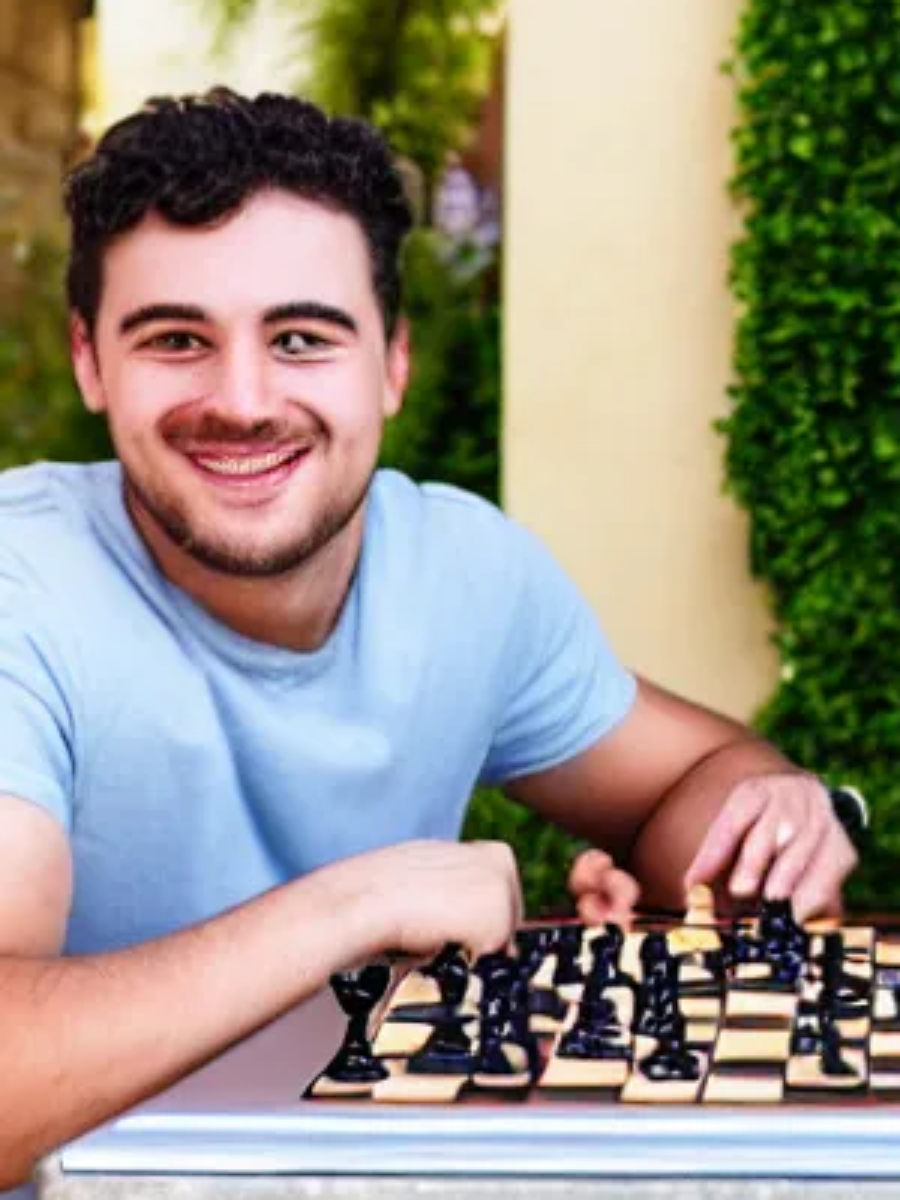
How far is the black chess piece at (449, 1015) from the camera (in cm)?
208.3
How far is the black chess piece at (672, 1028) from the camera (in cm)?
205.4
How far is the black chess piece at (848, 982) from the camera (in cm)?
224.1
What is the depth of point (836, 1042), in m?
1.990
